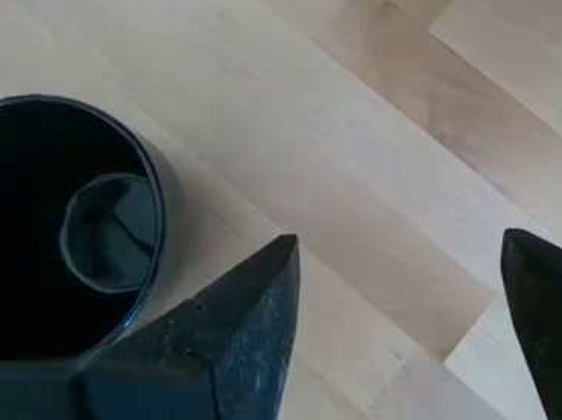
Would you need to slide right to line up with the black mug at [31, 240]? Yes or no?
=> No
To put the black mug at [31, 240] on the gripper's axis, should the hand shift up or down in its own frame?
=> Down
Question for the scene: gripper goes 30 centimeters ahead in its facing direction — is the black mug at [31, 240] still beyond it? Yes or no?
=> No
